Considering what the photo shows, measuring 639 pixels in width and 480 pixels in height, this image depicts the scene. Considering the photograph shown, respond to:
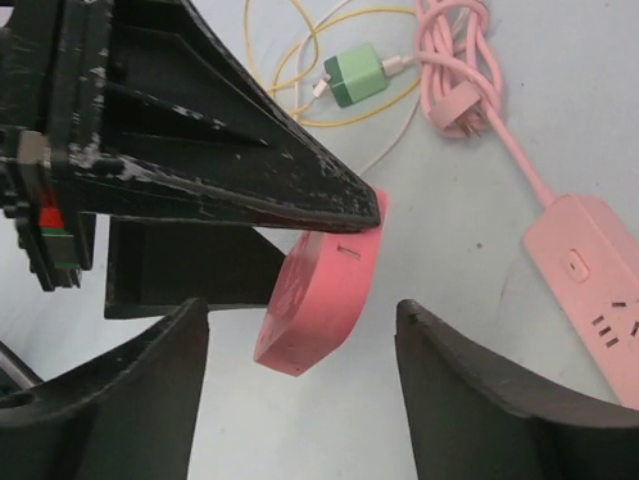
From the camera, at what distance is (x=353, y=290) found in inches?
5.59

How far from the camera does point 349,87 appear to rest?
0.42 m

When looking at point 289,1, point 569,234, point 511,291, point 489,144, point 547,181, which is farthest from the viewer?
point 289,1

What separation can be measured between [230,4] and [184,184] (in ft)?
1.86

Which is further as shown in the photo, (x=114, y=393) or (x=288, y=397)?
(x=288, y=397)

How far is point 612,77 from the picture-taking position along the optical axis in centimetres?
35.4

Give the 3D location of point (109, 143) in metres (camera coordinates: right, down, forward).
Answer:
(-0.053, -0.024, 0.126)

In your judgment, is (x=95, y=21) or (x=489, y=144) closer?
(x=95, y=21)

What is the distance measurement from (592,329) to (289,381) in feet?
0.62

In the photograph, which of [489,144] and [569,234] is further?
[489,144]

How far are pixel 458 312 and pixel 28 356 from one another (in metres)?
0.40

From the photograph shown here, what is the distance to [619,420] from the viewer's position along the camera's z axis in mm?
63

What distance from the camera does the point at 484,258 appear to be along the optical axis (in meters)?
0.33

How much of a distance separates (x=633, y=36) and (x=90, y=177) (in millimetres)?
393

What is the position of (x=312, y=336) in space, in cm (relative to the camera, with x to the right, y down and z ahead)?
(-0.2, 2.8, 14.6)

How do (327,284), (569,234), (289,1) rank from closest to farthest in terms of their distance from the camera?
1. (327,284)
2. (569,234)
3. (289,1)

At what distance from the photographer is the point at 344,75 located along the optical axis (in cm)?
42.5

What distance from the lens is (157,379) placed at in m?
0.09

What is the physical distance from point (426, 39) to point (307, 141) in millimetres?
299

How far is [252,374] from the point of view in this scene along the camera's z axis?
357mm

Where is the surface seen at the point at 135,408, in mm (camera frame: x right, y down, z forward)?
(-30, 28, 80)

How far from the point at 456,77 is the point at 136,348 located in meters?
0.33

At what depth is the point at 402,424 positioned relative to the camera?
0.30m
